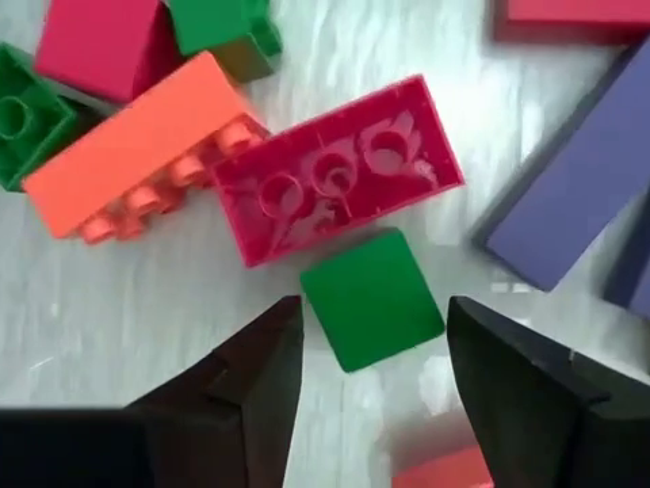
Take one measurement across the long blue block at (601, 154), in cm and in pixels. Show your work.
True size ≈ 2.5 cm
Endpoints: (573, 132), (643, 189)
Size in the image = √((643 − 573)² + (189 − 132)²) = 90 px
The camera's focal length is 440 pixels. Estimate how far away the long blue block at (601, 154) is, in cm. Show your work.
Distance from the camera = focal length × true size ÷ size in the image = 440 × 2.5 ÷ 90 = 12.2 cm
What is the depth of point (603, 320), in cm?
13.7
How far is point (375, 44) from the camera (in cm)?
14.1
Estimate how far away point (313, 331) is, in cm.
14.7
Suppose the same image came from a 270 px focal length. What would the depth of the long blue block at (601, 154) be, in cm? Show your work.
Distance from the camera = focal length × true size ÷ size in the image = 270 × 2.5 ÷ 90 = 7.5 cm
